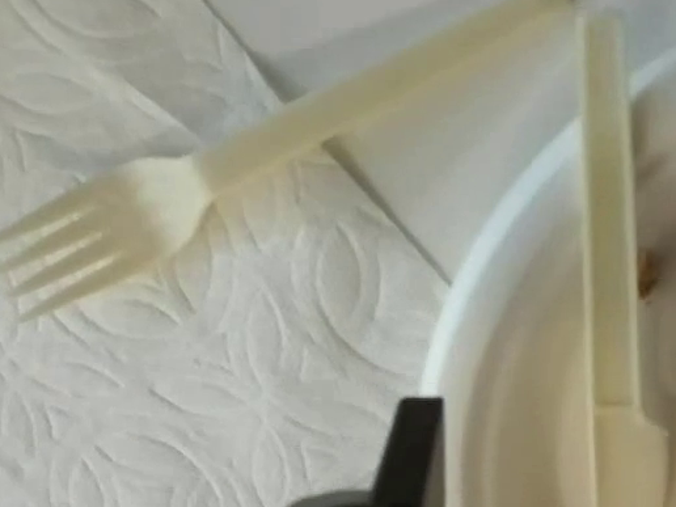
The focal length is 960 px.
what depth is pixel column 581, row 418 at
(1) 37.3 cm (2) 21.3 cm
(2)
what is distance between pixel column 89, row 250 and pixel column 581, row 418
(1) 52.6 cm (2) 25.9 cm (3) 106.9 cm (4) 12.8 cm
(4)
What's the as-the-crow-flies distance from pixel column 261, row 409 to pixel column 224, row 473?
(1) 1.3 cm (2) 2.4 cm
(2)
